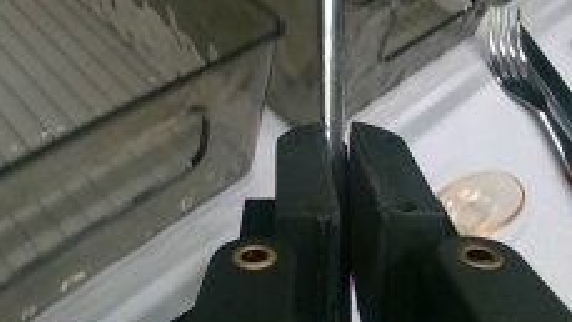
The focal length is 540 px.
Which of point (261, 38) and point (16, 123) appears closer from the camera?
point (261, 38)

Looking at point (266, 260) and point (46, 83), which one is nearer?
point (266, 260)

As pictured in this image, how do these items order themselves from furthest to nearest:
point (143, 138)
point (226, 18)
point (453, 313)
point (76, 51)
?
1. point (76, 51)
2. point (226, 18)
3. point (143, 138)
4. point (453, 313)

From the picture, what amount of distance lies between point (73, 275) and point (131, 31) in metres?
0.13

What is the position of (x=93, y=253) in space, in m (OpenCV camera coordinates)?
(-0.064, 0.031, 0.182)

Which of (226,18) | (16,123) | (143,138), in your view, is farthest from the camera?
(16,123)

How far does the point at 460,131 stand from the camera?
0.903 ft

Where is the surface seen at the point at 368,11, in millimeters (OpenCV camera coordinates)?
(30, -56, 198)

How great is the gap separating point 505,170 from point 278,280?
0.735 ft

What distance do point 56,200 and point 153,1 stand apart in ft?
0.38

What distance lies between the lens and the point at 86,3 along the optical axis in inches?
11.05

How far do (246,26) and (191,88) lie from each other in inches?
1.80

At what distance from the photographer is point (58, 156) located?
5.42 inches

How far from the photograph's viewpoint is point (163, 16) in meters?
0.23

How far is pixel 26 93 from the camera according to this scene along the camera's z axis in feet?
0.79

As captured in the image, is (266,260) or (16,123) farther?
(16,123)

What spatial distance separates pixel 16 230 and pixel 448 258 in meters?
0.12

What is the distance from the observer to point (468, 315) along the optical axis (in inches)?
2.44

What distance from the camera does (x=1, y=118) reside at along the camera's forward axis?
0.753 ft

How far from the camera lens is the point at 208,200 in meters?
0.23

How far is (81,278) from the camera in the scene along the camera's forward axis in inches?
7.50

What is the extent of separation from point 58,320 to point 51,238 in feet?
0.14

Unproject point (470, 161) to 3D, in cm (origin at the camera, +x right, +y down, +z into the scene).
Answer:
(9.0, 0.0, 26.3)
